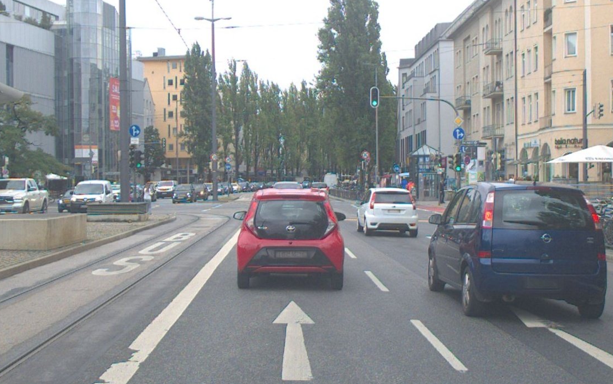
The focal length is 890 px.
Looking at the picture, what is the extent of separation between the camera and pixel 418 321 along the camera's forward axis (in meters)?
10.4

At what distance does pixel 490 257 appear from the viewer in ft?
32.4

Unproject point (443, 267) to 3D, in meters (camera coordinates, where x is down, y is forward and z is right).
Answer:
(1.04, 12.95, 1.98)

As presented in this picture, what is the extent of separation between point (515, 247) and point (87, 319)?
4914 millimetres

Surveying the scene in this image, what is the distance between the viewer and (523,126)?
253 ft

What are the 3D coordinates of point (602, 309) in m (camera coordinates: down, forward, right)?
(1.33, 10.60, 3.49)

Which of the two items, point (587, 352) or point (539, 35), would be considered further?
point (539, 35)

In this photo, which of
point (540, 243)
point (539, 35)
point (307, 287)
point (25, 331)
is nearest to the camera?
point (25, 331)

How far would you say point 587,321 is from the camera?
34.7 feet

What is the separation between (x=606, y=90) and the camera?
6417 centimetres

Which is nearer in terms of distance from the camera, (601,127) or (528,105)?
(601,127)

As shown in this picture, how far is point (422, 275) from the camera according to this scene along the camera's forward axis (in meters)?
15.8

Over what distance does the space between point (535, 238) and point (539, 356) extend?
2.02 metres

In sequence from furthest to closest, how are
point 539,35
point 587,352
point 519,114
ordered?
point 519,114
point 539,35
point 587,352

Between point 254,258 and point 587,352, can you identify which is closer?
point 587,352

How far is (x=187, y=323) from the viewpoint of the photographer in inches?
389

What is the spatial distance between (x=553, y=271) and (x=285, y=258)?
402cm

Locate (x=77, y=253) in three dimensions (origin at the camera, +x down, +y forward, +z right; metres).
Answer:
(1.30, 19.92, -5.10)

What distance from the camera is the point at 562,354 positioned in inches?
331

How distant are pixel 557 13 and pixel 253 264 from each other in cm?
5811

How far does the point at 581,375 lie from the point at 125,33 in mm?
35265

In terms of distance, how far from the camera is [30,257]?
17.5 meters

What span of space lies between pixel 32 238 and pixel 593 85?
53120 mm
